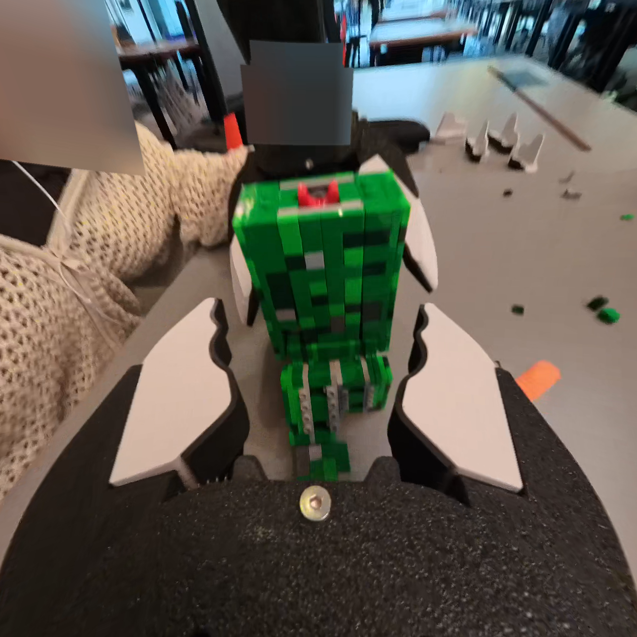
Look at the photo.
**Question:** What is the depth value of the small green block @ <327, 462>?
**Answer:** approx. 15.7 centimetres

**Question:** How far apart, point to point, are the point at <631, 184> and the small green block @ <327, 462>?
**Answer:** approx. 52.3 centimetres

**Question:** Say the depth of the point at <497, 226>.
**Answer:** approx. 32.2 centimetres

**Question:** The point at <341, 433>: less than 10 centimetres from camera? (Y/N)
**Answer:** N

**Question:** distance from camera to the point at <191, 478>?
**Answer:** approx. 6.2 centimetres

